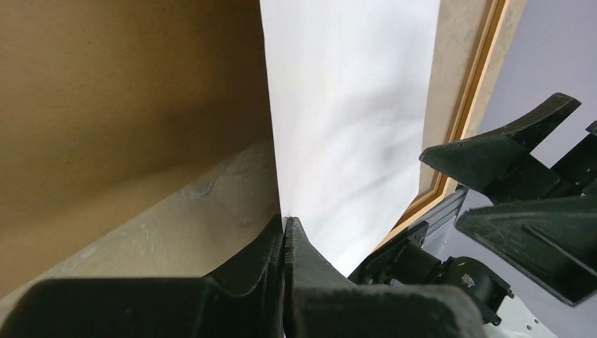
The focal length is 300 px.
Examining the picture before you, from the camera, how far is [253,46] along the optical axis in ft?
0.56

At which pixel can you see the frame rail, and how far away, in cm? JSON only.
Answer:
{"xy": [474, 92], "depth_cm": 43.3}

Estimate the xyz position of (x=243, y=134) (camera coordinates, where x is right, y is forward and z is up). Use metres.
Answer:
(-0.038, 0.190, 0.023)

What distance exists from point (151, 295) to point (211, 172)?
158 mm

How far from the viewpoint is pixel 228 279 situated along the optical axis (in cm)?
7.3

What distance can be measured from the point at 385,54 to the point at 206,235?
0.20 meters

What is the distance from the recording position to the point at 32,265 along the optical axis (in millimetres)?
134

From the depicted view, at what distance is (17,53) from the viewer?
0.10 metres

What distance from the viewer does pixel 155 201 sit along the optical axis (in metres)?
0.17

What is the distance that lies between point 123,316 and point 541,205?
205 millimetres

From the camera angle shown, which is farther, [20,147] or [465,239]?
[465,239]

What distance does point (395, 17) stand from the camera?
0.24 m

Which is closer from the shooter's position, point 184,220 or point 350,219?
point 184,220

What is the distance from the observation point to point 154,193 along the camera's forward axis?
0.16 metres

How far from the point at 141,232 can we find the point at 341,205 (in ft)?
0.57

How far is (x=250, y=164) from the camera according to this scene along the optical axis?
0.670 ft

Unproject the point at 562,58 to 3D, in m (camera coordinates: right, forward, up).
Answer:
(0.452, 0.521, 0.198)
